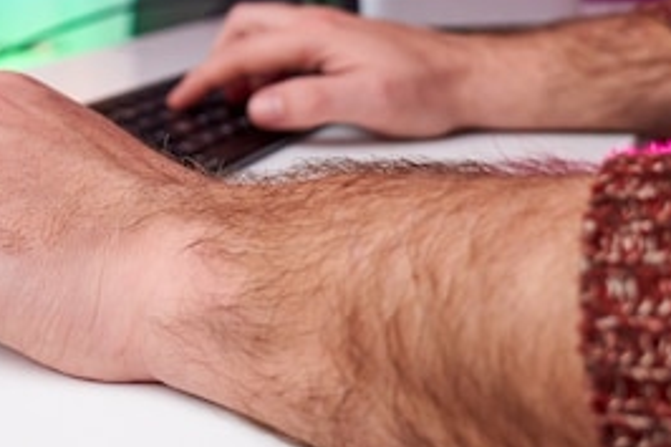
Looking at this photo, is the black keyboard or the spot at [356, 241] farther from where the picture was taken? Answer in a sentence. I think the black keyboard.
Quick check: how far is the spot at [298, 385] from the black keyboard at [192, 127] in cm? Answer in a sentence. That's roughly 26.3 centimetres.
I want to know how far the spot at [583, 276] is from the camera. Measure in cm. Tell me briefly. Approximately 51.1 centimetres.
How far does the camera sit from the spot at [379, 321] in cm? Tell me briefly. Around 54.3 centimetres.
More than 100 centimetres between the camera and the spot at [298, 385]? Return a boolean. false
